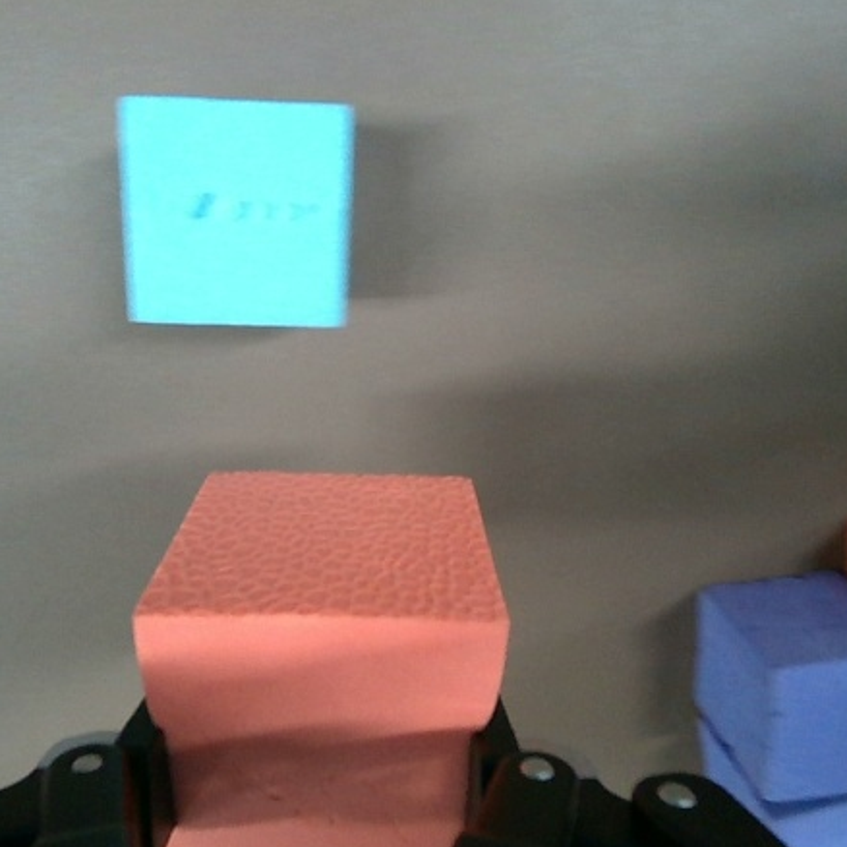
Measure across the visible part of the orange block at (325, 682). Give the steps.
True size ≈ 5.8 cm
Edge pixels: (144, 682), (499, 682)
Apparent size = 499 - 144 = 355 px
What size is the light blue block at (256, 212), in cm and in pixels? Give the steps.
True size ≈ 6.1 cm
Edge pixels: (123, 208), (349, 215)
Apparent size = √((349 - 123)² + (215 - 208)²) = 226 px
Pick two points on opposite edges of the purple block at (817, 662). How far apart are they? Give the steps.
True size ≈ 8.3 cm
Edge pixels: (808, 574), (832, 795)
Apparent size = √((832 - 808)² + (795 - 574)²) = 222 px
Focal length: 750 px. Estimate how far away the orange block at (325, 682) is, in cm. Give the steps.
Depth = focal length × true size / apparent size = 750 × 5.8 / 355 = 12.3 cm
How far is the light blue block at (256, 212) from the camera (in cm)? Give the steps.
Depth = focal length × true size / apparent size = 750 × 6.1 / 226 = 20.2 cm
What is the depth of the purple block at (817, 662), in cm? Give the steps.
Depth = focal length × true size / apparent size = 750 × 8.3 / 222 = 28.0 cm
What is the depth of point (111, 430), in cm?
28.3
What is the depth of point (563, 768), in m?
0.114
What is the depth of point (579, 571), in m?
0.309
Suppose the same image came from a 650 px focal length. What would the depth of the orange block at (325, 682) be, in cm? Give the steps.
Depth = focal length × true size / apparent size = 650 × 5.8 / 355 = 10.6 cm
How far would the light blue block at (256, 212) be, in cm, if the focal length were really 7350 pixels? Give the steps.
Depth = focal length × true size / apparent size = 7350 × 6.1 / 226 = 198.4 cm
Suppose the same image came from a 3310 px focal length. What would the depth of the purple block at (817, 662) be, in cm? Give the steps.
Depth = focal length × true size / apparent size = 3310 × 8.3 / 222 = 123.8 cm
